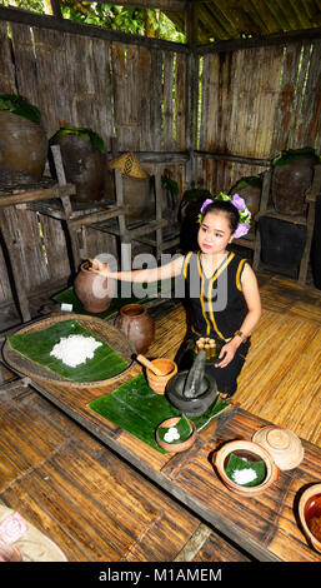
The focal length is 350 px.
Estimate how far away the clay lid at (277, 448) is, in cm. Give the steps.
Endpoints: (263, 427), (299, 465)
Real size ≈ 28.3 cm
Size in the image = sqrt((299 - 263)^2 + (465 - 427)^2) = 52 px
Distance from the camera = focal length * real size / size in the image = 350 * 28.3 / 52 = 190.5 cm
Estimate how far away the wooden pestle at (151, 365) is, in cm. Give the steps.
Endpoints: (137, 355), (163, 375)
Real size ≈ 21.7 cm
Size in the image = sqrt((163 - 137)^2 + (375 - 355)^2) = 33 px
Distance from the camera = focal length * real size / size in the image = 350 * 21.7 / 33 = 230.2 cm
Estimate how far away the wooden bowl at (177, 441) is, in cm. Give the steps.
Endpoints: (155, 434), (196, 434)
Real size ≈ 22.7 cm
Size in the image = 196 - 155 = 41 px
Distance from the camera = focal length * real size / size in the image = 350 * 22.7 / 41 = 193.8 cm
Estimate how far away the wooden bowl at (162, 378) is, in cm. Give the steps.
Endpoints: (161, 357), (161, 394)
Real size ≈ 24.5 cm
Size in the image = 394 - 357 = 37 px
Distance from the camera = focal length * real size / size in the image = 350 * 24.5 / 37 = 231.8 cm
